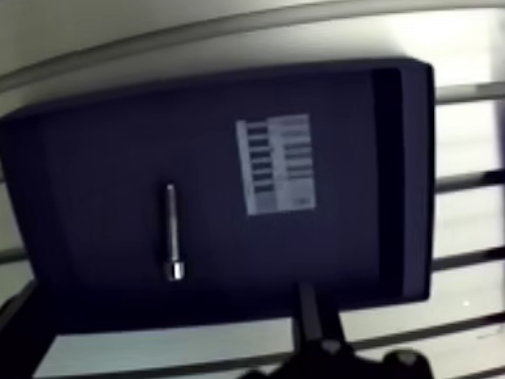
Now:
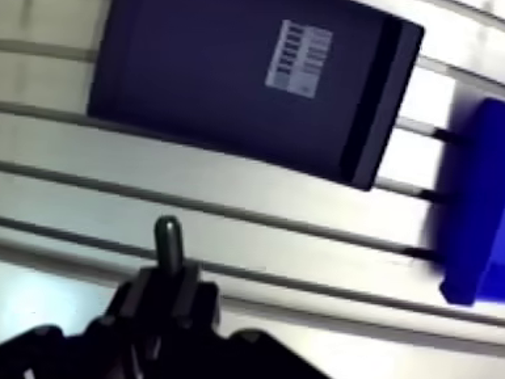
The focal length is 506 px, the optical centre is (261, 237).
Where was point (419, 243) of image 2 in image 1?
[504, 305]
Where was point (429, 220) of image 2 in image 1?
out of view
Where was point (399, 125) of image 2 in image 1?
[437, 192]
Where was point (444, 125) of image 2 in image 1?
[494, 165]
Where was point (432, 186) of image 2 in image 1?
[501, 241]
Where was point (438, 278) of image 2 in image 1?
out of view
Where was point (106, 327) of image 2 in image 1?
moved
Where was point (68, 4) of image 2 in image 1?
out of view
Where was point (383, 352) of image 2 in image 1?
out of view
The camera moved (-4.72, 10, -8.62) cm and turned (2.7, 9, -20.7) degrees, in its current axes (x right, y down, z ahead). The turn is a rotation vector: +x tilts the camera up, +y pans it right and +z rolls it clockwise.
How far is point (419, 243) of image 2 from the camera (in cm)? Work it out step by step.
Same point in image 1: (504, 305)
Lens distortion: too large to triangulate
Estimated depth ≈ 40.1 cm
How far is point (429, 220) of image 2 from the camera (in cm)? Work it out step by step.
Same point in image 1: out of view, so can't triangulate
Estimated depth ≈ 39.4 cm
